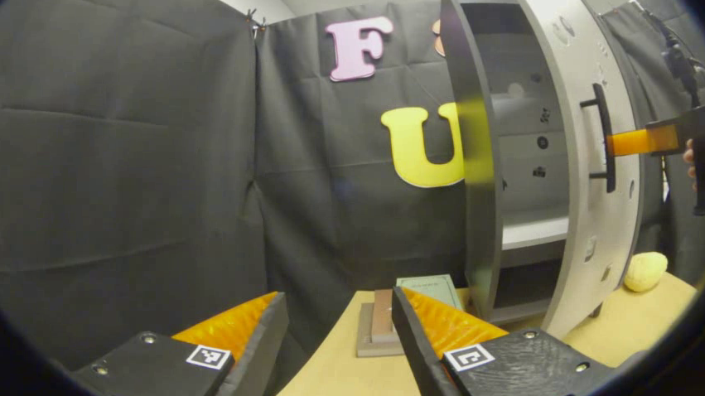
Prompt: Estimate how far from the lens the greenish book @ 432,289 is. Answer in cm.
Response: 74 centimetres

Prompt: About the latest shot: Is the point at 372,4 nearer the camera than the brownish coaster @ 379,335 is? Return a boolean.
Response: false

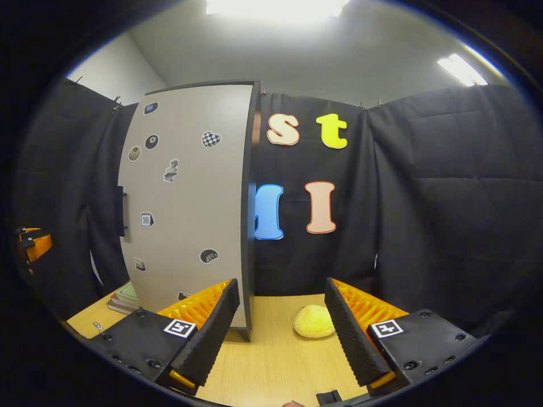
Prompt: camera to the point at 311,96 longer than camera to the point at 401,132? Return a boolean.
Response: true

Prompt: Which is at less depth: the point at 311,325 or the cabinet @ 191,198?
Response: the cabinet @ 191,198

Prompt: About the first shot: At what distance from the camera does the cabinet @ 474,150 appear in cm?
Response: 58 centimetres

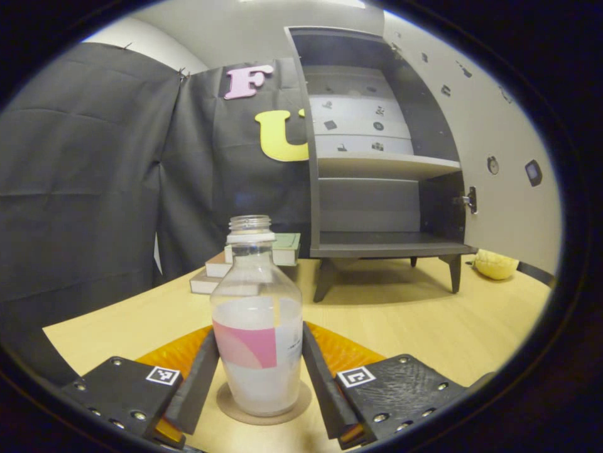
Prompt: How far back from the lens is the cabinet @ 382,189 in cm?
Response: 63 centimetres

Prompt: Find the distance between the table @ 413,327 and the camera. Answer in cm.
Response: 29 centimetres

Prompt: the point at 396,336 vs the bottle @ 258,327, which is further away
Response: the point at 396,336

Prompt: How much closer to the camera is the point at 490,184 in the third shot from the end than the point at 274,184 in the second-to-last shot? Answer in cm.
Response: 43 centimetres

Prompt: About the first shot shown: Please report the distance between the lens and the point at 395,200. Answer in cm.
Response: 93 centimetres

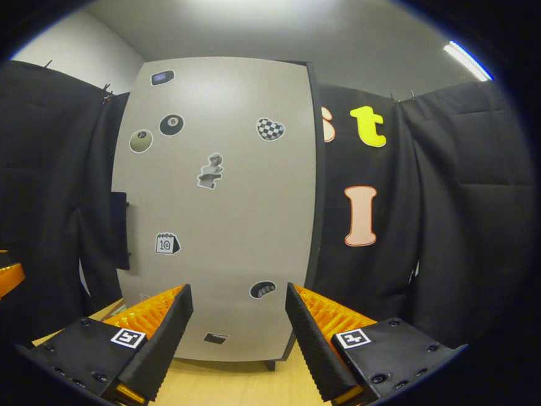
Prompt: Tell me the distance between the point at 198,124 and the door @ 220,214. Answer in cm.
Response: 19 centimetres

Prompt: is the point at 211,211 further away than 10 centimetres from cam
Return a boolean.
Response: true

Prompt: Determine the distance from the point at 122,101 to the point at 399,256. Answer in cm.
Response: 166 centimetres

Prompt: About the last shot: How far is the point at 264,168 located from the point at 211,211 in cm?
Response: 12 centimetres

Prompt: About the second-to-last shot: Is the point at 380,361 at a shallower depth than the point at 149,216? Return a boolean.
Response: true

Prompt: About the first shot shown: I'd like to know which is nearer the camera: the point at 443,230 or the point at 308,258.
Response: the point at 443,230

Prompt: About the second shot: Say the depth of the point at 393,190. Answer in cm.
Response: 81 centimetres

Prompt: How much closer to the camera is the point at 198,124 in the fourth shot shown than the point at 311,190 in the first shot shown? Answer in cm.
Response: 70 centimetres

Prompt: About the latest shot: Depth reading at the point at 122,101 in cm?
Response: 66 centimetres

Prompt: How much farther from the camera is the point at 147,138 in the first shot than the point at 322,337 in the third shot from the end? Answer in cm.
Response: 13 centimetres

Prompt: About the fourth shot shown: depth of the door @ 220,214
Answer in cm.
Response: 32 centimetres

